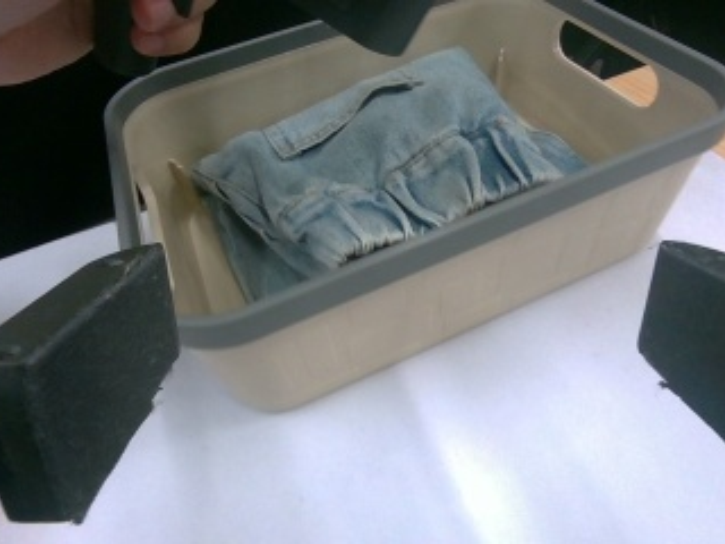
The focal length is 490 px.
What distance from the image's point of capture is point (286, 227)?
0.230m

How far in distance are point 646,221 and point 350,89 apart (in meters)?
0.189

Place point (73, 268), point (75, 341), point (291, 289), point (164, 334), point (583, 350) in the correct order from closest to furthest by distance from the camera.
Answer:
point (75, 341) → point (164, 334) → point (291, 289) → point (583, 350) → point (73, 268)

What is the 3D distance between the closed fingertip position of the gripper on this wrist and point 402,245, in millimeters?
62

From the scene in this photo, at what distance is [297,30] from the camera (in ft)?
0.959

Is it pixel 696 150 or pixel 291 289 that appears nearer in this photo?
pixel 291 289

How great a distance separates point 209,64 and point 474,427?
24.4cm

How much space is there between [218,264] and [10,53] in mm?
142

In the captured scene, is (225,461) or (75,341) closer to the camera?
(75,341)

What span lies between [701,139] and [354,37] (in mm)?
157

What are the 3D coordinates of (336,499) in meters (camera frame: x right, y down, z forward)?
(-0.011, 0.096, 0.207)

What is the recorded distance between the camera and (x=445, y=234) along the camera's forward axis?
0.173 meters

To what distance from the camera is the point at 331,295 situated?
0.170 meters

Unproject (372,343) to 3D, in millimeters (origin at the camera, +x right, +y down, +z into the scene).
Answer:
(5, 31, 214)

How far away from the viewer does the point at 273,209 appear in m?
0.240

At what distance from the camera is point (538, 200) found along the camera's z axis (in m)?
0.180

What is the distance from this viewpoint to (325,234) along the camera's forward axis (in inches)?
8.67

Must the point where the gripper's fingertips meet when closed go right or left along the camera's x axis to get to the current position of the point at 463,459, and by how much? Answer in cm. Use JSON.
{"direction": "right", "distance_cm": 3.2}

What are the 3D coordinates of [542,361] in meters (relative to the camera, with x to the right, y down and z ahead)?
(0.087, 0.043, 0.235)

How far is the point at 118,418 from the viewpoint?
7.5 cm

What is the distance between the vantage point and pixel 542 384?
0.227 meters

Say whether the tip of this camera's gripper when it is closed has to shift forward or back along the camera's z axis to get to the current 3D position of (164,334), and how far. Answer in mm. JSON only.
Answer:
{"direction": "back", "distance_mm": 24}

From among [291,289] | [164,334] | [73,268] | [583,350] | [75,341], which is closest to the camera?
[75,341]

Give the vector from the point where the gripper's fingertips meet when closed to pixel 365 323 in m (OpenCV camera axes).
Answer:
(-0.010, 0.014, 0.086)

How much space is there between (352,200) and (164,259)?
154mm

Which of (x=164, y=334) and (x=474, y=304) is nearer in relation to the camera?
(x=164, y=334)

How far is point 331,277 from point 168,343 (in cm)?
8.2
